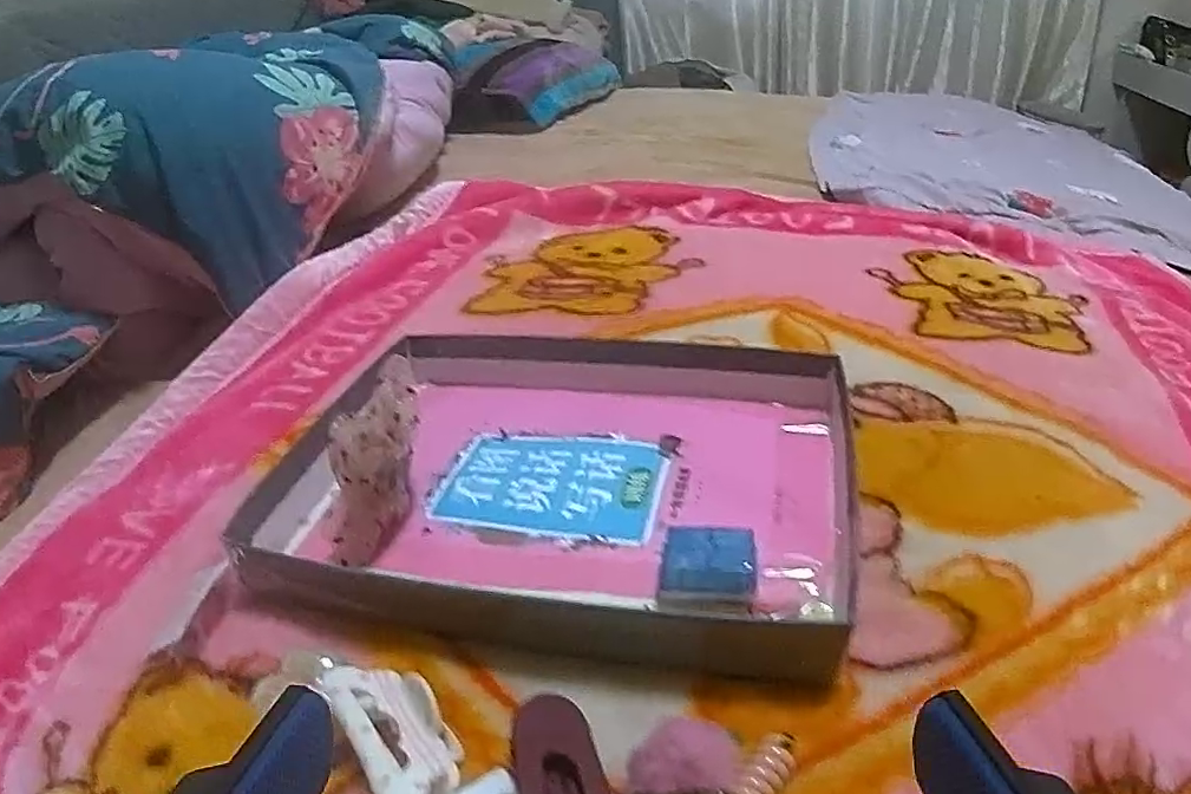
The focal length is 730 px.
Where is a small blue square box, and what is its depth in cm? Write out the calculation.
Pixel: (704, 560)
Endpoints: (661, 563), (755, 566)
Span in the image = √((755 - 661)² + (566 - 563)²) = 94 px
True span ≈ 4.2 cm
Distance from the camera = focal length × true span / span in the image = 730 × 4.2 / 94 = 32.6 cm
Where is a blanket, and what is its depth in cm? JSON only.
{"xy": [1117, 539], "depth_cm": 34.3}
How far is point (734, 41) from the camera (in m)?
2.351
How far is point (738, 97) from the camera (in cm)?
147.1
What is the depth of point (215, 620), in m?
0.331
